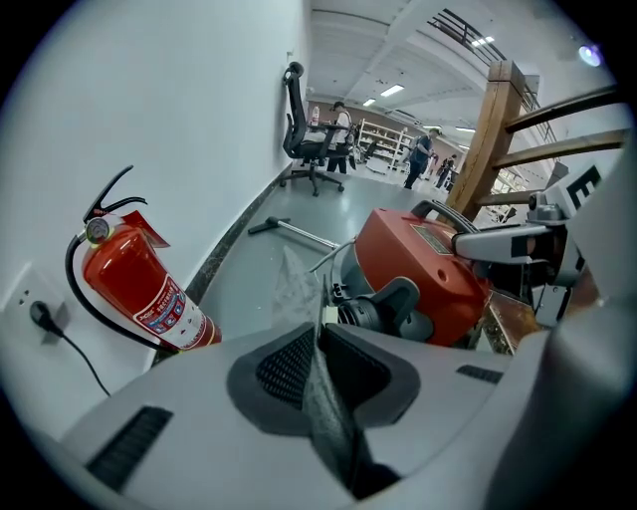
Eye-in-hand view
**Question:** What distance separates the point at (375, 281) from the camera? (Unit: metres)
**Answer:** roughly 0.166 m

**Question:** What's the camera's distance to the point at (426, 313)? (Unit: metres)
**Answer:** roughly 0.124 m

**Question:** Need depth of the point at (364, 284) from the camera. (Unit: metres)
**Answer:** roughly 0.180 m

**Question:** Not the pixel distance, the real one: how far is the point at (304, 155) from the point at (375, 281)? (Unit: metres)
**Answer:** roughly 1.421 m

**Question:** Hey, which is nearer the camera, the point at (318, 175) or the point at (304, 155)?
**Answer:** the point at (304, 155)

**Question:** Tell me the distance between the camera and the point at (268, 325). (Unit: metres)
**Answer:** roughly 0.458 m

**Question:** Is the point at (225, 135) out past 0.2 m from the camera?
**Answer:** yes

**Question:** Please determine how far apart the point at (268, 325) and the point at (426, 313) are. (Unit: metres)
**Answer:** roughly 0.469 m

